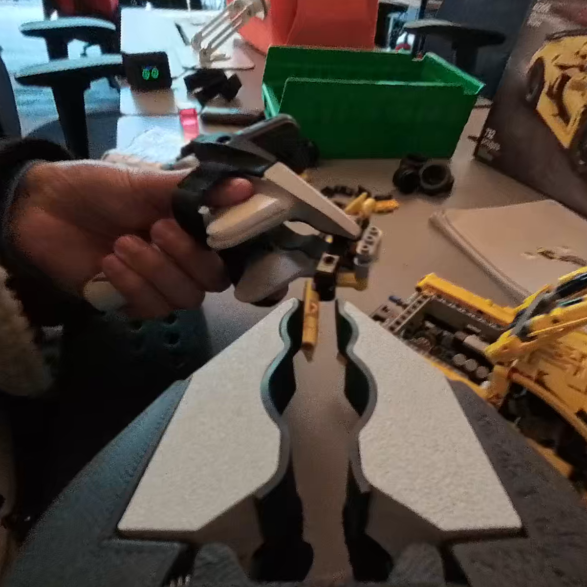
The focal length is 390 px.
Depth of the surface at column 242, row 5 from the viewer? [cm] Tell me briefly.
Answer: Around 106.9 cm.
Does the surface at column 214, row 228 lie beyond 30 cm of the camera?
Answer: no
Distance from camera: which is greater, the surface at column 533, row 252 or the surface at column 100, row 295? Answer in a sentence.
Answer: The surface at column 533, row 252 is further away.
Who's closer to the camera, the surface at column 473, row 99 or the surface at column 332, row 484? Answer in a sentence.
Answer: I'd say the surface at column 332, row 484.
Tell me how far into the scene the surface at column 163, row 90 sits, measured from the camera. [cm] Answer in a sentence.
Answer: It's 86.2 cm away.
